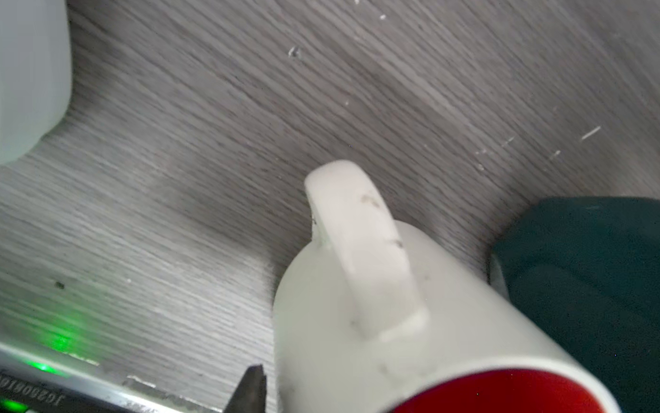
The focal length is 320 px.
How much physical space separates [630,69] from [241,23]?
16.3cm

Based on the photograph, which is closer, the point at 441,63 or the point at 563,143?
the point at 441,63

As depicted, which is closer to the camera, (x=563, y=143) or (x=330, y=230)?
(x=330, y=230)

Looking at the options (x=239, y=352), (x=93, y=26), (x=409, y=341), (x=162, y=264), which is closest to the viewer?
(x=409, y=341)

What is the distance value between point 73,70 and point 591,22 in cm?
19.6

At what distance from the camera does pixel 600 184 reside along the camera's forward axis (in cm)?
16.3

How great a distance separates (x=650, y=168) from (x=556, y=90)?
0.07m

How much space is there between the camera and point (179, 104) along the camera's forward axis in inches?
4.34

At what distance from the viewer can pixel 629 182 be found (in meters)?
0.17

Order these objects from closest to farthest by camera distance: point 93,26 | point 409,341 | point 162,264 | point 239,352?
point 409,341 < point 93,26 < point 162,264 < point 239,352

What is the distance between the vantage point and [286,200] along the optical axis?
0.427 feet

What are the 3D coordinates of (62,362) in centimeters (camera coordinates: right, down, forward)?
(-11.7, 6.3, 13.0)

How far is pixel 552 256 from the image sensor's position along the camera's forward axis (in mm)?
131

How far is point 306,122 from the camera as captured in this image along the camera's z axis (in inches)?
4.82

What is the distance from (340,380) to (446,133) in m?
0.10

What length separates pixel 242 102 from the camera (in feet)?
0.38

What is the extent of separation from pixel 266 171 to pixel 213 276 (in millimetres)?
49

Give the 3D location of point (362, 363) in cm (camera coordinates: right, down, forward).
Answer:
(0.7, 3.1, 6.9)

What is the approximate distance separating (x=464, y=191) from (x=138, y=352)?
0.16 m

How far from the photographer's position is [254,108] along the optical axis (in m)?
0.12

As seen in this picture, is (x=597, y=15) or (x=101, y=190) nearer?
(x=101, y=190)

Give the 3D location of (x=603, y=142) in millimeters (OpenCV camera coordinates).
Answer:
(123, -27, 155)

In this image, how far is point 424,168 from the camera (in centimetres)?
14.0
